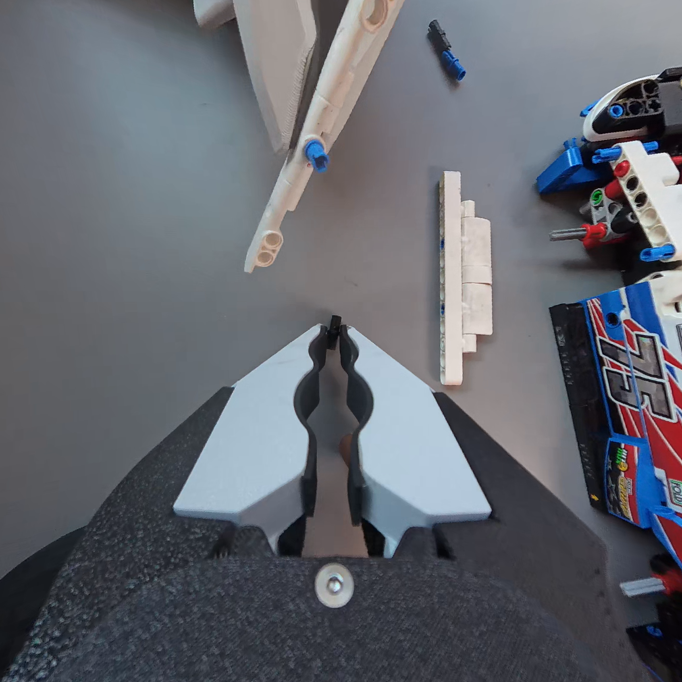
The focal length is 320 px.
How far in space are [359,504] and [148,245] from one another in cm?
15.2

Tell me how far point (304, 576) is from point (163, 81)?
0.219 metres

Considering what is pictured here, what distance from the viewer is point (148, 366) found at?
150 mm

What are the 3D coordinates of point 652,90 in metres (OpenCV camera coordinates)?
(0.126, -0.101, 0.140)

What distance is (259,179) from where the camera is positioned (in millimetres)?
164

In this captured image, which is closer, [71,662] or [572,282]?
[71,662]

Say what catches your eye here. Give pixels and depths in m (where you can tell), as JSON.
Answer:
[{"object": "blue pin", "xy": [316, 156], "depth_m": 0.093}, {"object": "small black pin", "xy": [333, 335]}, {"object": "white beam assembly", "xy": [458, 275], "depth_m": 0.155}, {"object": "black-and-blue pin", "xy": [447, 54], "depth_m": 0.171}]

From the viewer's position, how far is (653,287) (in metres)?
0.126

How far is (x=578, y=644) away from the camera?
42 millimetres

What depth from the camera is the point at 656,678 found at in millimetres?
130

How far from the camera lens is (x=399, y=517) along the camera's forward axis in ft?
0.217

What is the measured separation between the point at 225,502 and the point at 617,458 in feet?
0.540

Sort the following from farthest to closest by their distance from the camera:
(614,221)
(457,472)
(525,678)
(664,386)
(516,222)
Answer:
(516,222)
(614,221)
(664,386)
(457,472)
(525,678)

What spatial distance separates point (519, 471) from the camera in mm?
71

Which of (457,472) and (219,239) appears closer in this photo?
(457,472)

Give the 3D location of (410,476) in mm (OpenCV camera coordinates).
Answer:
(15, 30, 69)

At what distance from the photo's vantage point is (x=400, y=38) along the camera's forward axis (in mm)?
177
